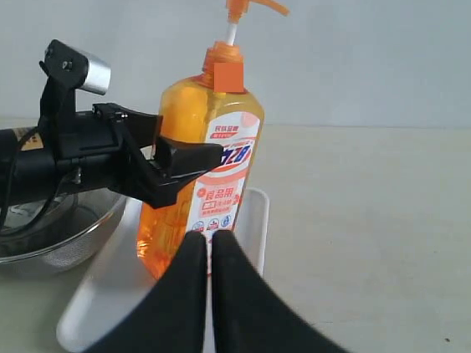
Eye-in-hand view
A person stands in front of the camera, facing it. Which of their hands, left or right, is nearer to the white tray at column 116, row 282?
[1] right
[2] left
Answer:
1
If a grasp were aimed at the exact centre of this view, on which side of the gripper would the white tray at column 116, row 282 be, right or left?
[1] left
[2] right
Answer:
1
